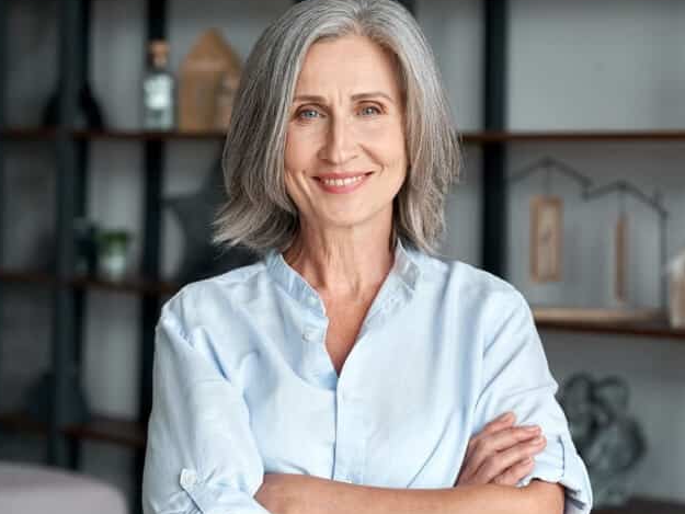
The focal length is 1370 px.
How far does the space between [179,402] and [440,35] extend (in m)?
2.59

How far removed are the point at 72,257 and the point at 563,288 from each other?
1.71m

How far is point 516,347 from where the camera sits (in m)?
1.79

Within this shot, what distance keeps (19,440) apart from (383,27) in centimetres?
360

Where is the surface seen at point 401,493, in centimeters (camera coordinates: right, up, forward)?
(7, -29, 169)

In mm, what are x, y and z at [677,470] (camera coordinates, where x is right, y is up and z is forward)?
(931, -593, 3784)

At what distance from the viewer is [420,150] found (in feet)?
5.90

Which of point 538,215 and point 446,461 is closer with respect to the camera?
point 446,461

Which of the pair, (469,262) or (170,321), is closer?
(170,321)

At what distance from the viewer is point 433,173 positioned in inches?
72.2

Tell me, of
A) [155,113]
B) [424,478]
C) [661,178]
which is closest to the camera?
[424,478]

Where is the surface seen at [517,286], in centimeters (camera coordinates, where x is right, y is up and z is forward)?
(52, -9, 403)

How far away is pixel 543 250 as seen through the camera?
12.8 feet

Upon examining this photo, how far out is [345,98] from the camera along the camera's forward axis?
1.73 metres

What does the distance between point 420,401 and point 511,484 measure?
155 mm

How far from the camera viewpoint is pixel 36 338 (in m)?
5.01

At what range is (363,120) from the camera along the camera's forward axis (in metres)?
1.76

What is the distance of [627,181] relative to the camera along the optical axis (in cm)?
383

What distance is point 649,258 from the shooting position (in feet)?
12.4

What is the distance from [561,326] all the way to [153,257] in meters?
1.68

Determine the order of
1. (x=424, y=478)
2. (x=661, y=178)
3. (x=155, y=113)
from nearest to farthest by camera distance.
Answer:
1. (x=424, y=478)
2. (x=661, y=178)
3. (x=155, y=113)

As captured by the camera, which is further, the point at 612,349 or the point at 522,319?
the point at 612,349

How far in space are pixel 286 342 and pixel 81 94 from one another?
3105mm
